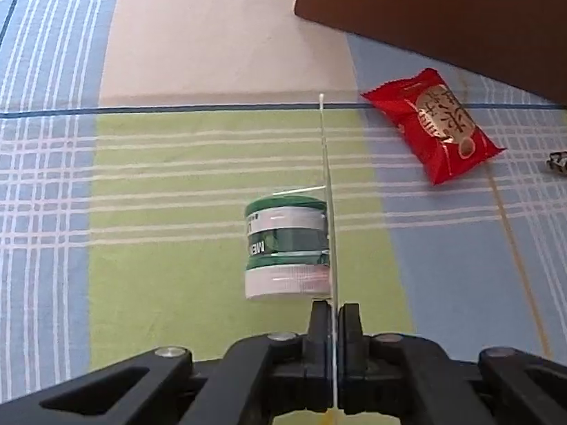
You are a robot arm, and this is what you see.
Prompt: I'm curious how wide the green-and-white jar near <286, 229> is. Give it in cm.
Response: Close to 2.3 cm.

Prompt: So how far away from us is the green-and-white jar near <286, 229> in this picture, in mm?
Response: It's 147 mm away.

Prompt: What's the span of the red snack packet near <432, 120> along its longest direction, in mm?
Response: Probably 66 mm.

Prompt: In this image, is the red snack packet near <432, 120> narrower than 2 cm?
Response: no

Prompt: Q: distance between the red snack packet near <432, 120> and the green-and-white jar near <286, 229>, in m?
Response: 0.149 m

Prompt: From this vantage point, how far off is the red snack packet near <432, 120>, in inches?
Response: It's about 10.7 in away.

